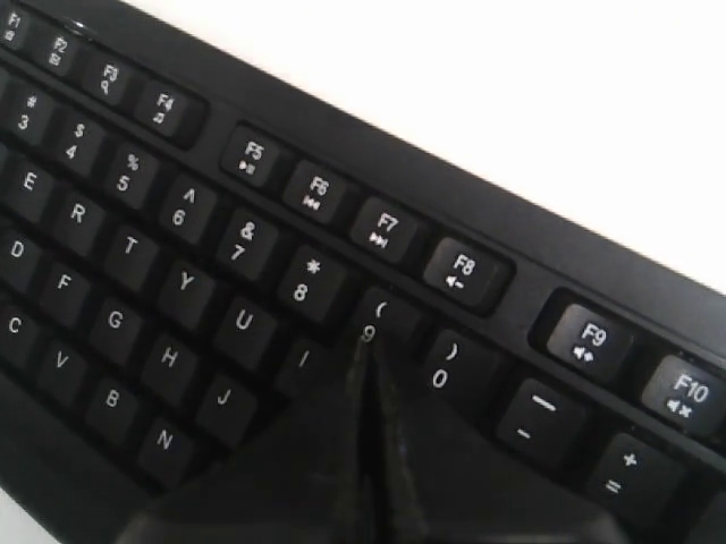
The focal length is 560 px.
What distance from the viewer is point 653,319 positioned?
0.112m

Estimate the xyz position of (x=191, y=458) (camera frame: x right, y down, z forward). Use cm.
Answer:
(-4.3, 5.3, 14.2)

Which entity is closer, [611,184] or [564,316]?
[564,316]

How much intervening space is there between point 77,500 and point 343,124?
12.7 centimetres

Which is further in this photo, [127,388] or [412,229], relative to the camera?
[127,388]

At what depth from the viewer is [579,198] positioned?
0.137 metres

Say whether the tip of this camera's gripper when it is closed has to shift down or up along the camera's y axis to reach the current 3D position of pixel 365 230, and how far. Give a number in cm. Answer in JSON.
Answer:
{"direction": "up", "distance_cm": 3.8}

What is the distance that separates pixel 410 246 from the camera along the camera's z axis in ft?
0.409

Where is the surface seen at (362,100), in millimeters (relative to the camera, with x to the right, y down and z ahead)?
(0, -41, 152)

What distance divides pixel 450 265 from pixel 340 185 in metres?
0.032

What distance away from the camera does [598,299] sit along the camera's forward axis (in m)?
0.115

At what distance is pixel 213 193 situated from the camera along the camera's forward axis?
141 mm

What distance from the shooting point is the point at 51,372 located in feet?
0.514

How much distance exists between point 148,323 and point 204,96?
2.40 inches

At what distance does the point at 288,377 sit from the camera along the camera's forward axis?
0.133 metres

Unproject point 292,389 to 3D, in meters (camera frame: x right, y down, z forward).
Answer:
(-0.017, 0.033, 0.133)

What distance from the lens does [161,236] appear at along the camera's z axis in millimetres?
148

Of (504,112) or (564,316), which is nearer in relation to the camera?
(564,316)

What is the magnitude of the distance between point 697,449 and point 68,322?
15.2 cm

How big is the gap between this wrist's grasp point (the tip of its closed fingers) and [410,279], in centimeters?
2.9

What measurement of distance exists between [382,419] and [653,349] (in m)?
0.059

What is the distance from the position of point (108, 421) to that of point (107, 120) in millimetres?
81

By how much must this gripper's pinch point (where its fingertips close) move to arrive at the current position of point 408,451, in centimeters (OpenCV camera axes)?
(0.4, -0.8, -4.8)

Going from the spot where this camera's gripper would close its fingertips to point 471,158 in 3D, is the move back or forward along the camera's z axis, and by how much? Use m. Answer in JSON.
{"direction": "forward", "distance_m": 0.024}

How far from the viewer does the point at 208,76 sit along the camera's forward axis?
145 mm
